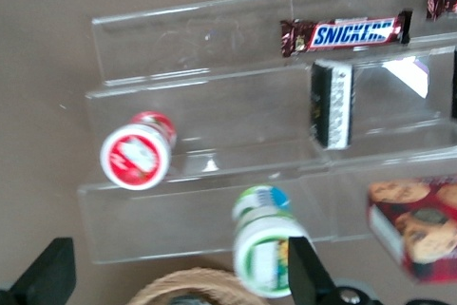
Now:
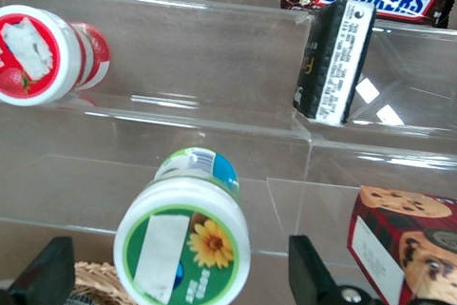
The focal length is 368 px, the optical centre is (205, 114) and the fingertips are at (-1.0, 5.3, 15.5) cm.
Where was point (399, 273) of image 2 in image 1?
[398, 242]
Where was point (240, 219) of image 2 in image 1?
[299, 228]
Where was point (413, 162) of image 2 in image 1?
[402, 160]
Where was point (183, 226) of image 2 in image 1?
[272, 247]
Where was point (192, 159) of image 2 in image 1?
[258, 197]
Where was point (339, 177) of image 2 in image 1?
[354, 178]
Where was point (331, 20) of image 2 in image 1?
[324, 82]
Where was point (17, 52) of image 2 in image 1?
[132, 158]
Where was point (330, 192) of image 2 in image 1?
[350, 190]
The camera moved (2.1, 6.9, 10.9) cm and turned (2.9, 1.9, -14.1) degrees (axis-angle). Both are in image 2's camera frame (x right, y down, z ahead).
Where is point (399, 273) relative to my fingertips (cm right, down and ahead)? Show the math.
Same point in image 1: (398, 242)
Lens distortion: small
With the camera's turn undone = (398, 242) rotated by (-2.9, -1.9, 14.1) degrees = (348, 303)
Disparity in x = 348 - 399 = -51 px
Pixels from centre = 348 - 205 = 143 px
Depth = (focal length · move right - pixels from centre · move ahead) / disparity = (368 · 2.1 - 143 · 10.9) / (-51) = (772.8 - 1558.7) / (-51) = -785.9 / (-51) = 15.4 cm
Right of the camera = (x - centre x) · depth / focal length = (399 - 205) · 15.4 / 368 = 8.1 cm
Down from the camera = (y - centre y) · depth / focal length = (273 - 114) · 15.4 / 368 = 6.7 cm
Offset = (right, down, depth) - fingertips = (8.1, 6.7, 15.4) - (-1.0, 5.3, 15.5) = (9.1, 1.4, -0.1) cm
Is that point where the fingertips would close? no
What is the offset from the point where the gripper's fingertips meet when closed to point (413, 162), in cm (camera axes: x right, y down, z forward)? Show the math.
Same point in image 1: (402, 160)
Lens distortion: small
With the camera's turn undone = (402, 160) rotated by (-2.9, -1.9, 14.1) degrees = (370, 223)
Disparity in y = 223 - 162 = 61 px
Pixels from centre = 223 - 114 = 109 px
Depth = (focal length · move down - pixels from centre · move ahead) / disparity = (368 · 6.9 - 109 · 10.9) / 61 = (2539.2 - 1188.1) / 61 = 1351.1 / 61 = 22.1 cm
Right of the camera = (x - centre x) · depth / focal length = (413 - 205) · 22.1 / 368 = 12.5 cm
Down from the camera = (y - centre y) · depth / focal length = (162 - 114) · 22.1 / 368 = 2.9 cm
Offset = (right, down, depth) - fingertips = (12.5, 2.9, 22.1) - (-1.0, 5.3, 15.5) = (13.5, -2.4, 6.6) cm
Is that point where the fingertips would close? no
